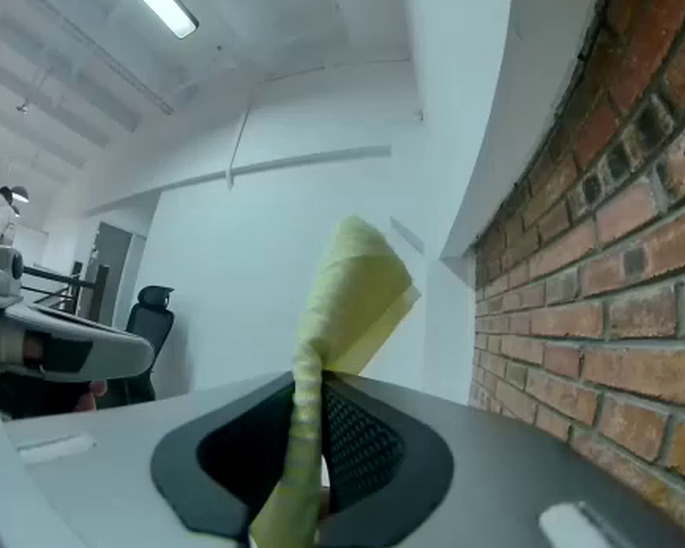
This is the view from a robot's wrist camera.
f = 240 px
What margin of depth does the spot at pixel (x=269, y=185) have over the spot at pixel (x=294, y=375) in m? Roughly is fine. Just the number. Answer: 1.5
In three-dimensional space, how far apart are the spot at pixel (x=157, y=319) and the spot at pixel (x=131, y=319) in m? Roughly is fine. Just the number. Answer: 0.3
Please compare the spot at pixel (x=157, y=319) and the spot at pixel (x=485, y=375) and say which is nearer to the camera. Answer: spot at pixel (x=485, y=375)
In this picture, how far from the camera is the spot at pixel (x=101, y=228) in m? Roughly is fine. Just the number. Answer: 2.7
